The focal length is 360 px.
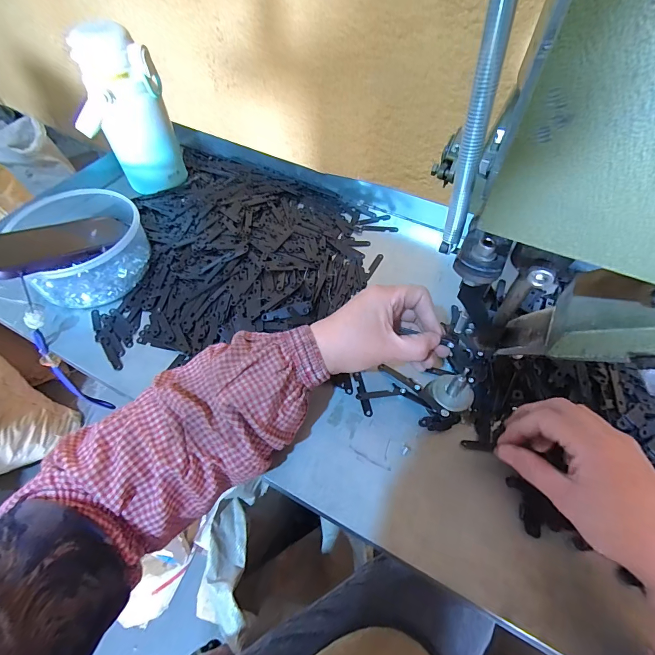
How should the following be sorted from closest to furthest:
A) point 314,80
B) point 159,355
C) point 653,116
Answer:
point 653,116, point 159,355, point 314,80

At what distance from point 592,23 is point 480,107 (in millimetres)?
64

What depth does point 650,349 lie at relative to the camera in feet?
0.551

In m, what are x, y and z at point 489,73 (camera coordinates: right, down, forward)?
(0.070, -0.110, 0.155)

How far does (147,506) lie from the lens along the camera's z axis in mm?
269

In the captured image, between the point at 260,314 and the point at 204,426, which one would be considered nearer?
the point at 204,426

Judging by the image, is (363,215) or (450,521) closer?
(450,521)

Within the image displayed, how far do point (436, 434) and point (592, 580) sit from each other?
0.503 feet

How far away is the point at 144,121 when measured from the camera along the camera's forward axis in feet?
1.577

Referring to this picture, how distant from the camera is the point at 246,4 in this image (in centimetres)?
112.7

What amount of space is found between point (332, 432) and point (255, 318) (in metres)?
0.149

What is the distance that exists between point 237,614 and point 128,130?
720mm

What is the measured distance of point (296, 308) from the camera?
1.313ft

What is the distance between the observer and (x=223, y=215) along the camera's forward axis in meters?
0.502

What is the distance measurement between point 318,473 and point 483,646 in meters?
0.334

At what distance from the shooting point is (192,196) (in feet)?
1.757

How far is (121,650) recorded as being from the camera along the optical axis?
2.854ft

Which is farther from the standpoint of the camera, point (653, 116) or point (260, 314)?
point (260, 314)

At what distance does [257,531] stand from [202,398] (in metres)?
0.753

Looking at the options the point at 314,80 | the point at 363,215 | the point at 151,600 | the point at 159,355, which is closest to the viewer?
the point at 159,355

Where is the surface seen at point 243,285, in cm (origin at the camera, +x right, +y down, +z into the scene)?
(-10.0, -5.0, 42.4)

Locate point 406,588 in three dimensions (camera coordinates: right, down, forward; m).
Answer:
(0.094, 0.311, 0.425)

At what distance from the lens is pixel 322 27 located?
106.8 centimetres
